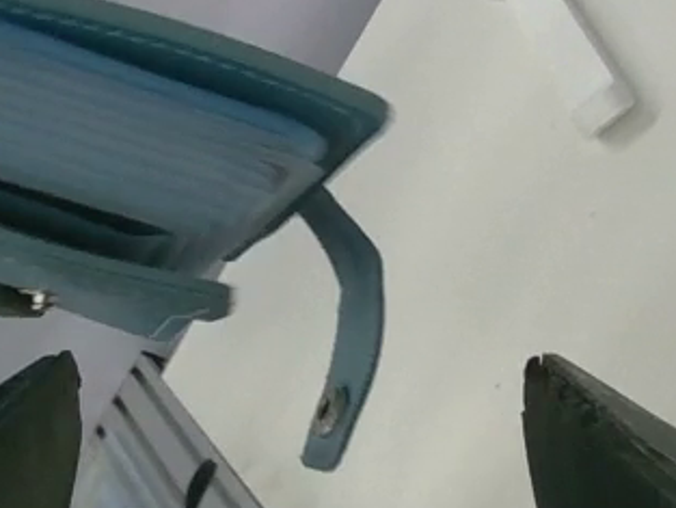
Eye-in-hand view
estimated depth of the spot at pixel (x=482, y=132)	580 mm
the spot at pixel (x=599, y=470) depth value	111 mm
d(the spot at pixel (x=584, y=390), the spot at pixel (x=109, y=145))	70 mm
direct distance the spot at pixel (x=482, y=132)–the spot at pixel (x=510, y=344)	147 mm
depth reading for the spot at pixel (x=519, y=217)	532 mm
